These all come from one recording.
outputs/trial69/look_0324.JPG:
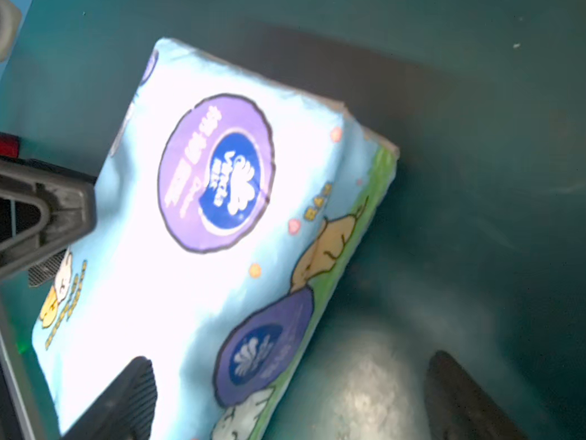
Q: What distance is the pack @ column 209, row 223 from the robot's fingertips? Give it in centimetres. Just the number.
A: 4.6
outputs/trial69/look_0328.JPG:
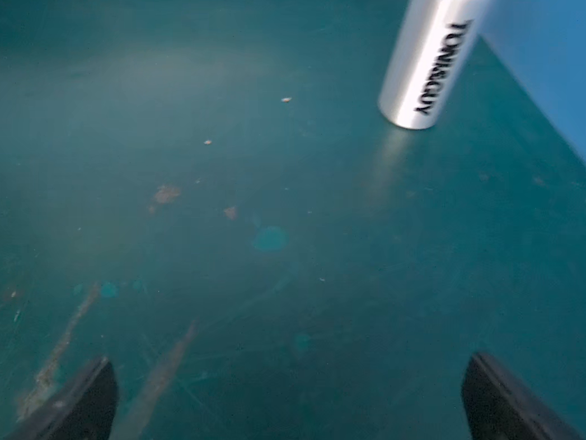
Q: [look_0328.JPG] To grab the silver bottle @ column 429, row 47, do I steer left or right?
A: right
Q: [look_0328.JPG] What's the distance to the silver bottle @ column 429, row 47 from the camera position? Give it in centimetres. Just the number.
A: 25.8
